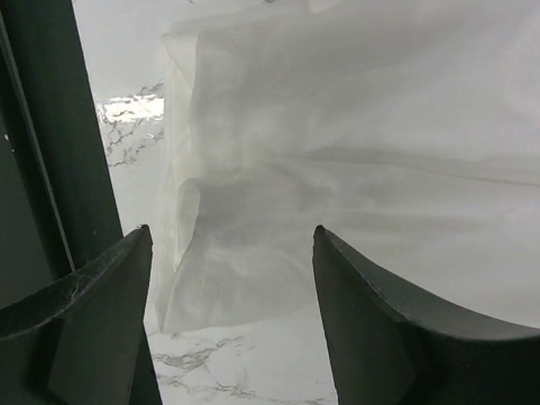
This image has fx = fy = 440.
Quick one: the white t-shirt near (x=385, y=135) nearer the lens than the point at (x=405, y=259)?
yes
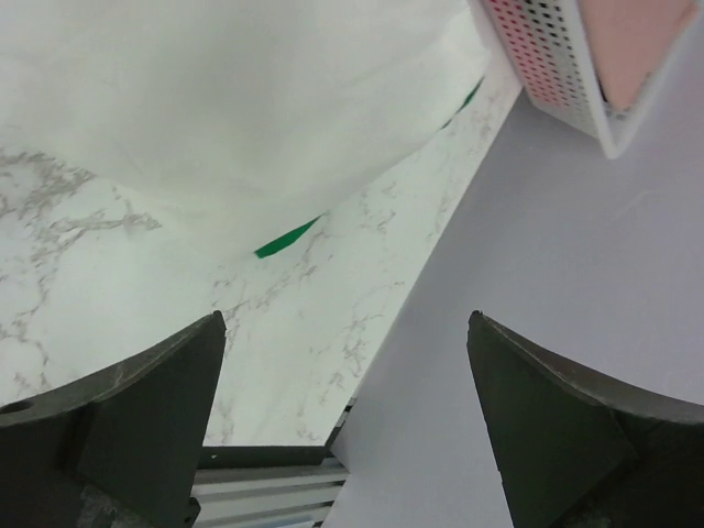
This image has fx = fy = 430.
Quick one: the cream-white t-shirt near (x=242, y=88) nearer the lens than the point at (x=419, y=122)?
yes
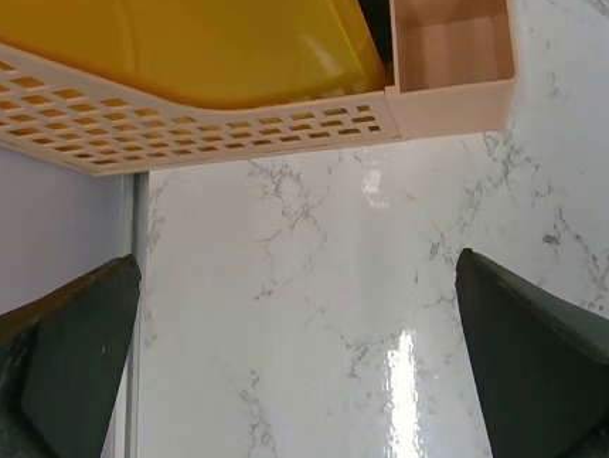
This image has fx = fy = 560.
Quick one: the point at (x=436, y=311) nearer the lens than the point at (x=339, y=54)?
no
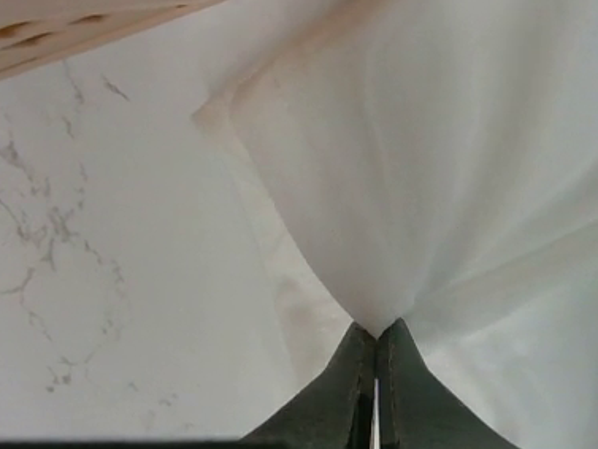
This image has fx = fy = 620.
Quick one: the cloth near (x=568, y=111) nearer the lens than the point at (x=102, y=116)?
yes
